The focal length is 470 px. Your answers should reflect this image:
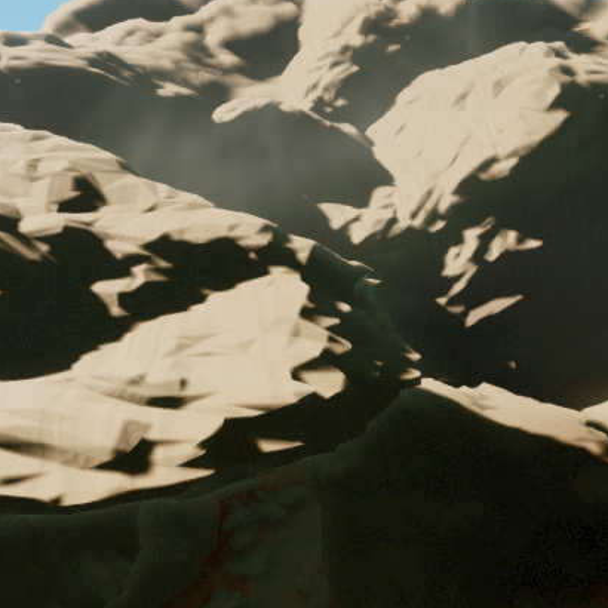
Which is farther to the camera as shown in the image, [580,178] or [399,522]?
[580,178]

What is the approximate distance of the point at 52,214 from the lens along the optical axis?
17.4 m

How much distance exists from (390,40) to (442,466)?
6643 centimetres

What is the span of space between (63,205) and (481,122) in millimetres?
51278

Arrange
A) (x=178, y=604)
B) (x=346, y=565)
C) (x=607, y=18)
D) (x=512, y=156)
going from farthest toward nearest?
1. (x=607, y=18)
2. (x=512, y=156)
3. (x=178, y=604)
4. (x=346, y=565)

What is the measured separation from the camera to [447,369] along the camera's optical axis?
50.2m

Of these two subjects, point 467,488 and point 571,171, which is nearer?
point 467,488

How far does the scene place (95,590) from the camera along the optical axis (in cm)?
1391

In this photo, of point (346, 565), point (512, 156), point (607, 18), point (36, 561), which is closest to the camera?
point (36, 561)

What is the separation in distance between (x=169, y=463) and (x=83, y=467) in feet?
6.62

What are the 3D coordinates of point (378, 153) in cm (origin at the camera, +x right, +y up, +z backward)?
(981, 1912, -6452)

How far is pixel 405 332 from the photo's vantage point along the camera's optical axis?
51.9m

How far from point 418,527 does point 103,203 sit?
19.3m

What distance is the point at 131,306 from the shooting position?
15607mm

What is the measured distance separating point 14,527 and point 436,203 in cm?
5261

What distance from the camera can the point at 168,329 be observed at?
1451 cm

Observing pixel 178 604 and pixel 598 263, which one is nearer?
pixel 178 604

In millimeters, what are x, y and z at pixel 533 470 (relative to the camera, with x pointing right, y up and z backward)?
(10687, -7818, -21250)

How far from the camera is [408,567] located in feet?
64.2

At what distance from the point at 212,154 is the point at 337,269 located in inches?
2034

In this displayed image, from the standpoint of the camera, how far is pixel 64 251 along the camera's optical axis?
653 inches

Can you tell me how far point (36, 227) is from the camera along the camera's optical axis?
16.6 metres

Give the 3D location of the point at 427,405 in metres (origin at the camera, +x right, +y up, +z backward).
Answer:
(6.47, -5.38, -24.22)
